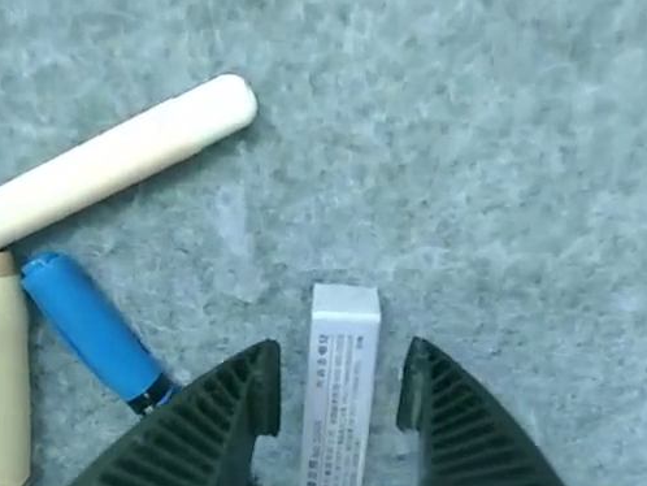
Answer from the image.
How far is the point at column 434, row 182 from me, looking through this camera, in cm? No need to be exact. Leave out the unit.
13
What's the distance between the blue pen seen at column 94, row 326 and the point at column 434, row 182, in cm? No need to be exact. Leave out the unit.
9
From this vantage point, how far off is the blue pen seen at column 94, row 326, in cm? No need to be exact. Leave out the unit.
14
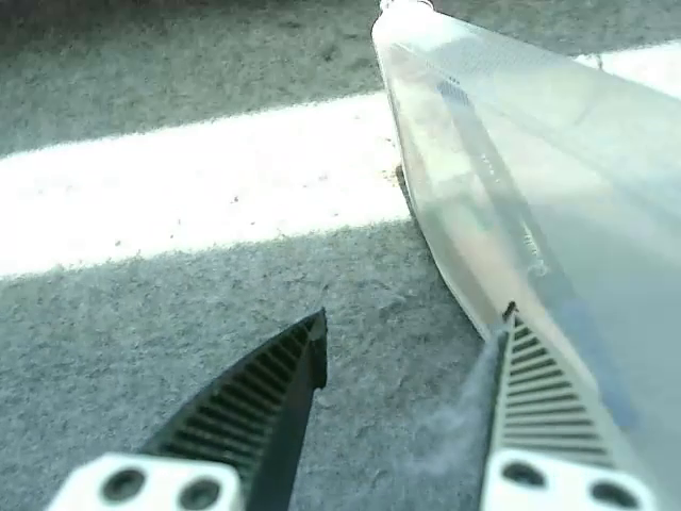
How far is the point at column 529, row 36 from me, looking through this camera, in cm? No need to be exact. Leave out the unit.
30
What's the distance between the point at column 201, row 25 and the point at column 241, row 390, in cm? No need to be exact. Leave out the unit.
27
From this vantage point, how far off is the point at column 231, row 40, in cm? No need to be exact. Leave out the unit.
30
